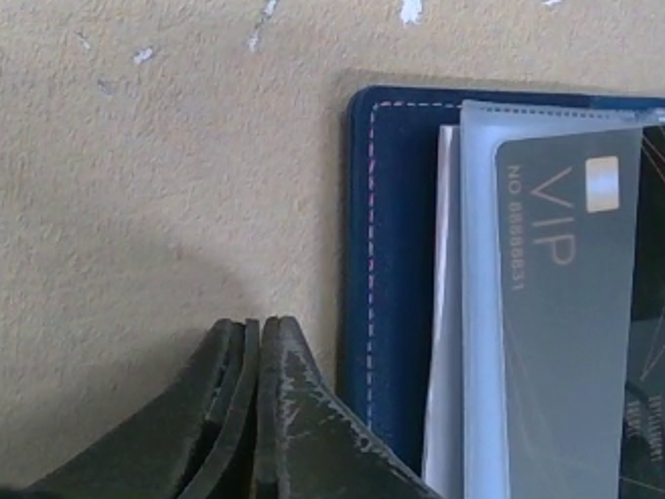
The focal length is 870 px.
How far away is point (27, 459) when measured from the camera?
13.9 centimetres

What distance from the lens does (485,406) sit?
0.167m

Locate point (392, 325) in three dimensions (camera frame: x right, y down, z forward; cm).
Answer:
(1.1, 1.4, 16.3)

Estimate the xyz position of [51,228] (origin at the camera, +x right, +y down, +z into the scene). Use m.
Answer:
(-0.044, -0.003, 0.135)

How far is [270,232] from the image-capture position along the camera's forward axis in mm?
154

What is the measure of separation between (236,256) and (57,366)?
1.36 inches

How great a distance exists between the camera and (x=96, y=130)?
0.136 m

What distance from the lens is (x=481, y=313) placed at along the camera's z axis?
16.4 cm

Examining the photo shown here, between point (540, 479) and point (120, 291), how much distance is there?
0.303 feet

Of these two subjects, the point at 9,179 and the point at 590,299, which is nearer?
the point at 9,179

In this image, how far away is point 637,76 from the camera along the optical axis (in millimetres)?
195

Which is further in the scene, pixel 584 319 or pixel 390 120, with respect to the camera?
pixel 584 319

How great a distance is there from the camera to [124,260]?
0.465 ft

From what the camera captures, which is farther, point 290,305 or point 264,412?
point 290,305

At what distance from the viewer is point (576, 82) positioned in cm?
18.6

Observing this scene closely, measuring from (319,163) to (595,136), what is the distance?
0.058 metres

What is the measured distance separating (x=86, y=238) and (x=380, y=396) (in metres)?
0.062

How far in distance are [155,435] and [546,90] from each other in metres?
0.122

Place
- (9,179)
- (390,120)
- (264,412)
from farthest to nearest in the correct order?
(390,120), (9,179), (264,412)

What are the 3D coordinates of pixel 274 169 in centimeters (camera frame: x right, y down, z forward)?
(-1.0, -1.4, 15.3)

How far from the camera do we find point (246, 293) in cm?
15.4

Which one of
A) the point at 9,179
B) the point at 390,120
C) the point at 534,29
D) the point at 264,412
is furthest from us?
the point at 534,29

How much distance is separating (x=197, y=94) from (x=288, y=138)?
0.019 m
